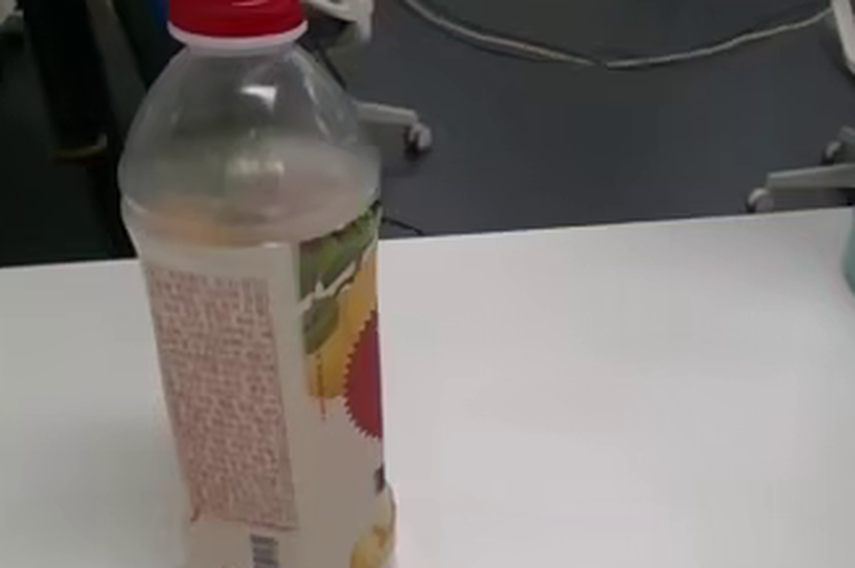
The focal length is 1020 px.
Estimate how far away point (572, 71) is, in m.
3.299
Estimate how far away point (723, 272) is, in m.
0.530
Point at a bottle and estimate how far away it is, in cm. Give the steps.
Position in the image: (259, 290)
Endpoints: (145, 279), (377, 268)
Size in the image = √((377 - 145)² + (279 - 268)²) = 232 px
Real size ≈ 6.0 cm
Depth = focal length × real size / size in the image = 1020 × 6.0 / 232 = 26.4 cm
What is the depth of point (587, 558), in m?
0.354
